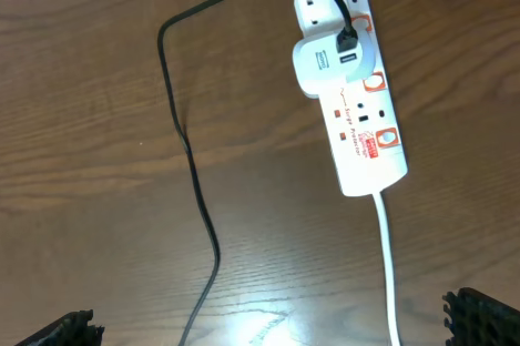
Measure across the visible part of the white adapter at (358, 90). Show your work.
Physical span ≈ 6.6 cm
Endpoints: (320, 100), (387, 83)
Apparent span = √((387 − 320)² + (100 − 83)²) = 69 px
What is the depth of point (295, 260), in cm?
38.9
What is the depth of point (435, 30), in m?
0.343
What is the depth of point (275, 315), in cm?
39.9
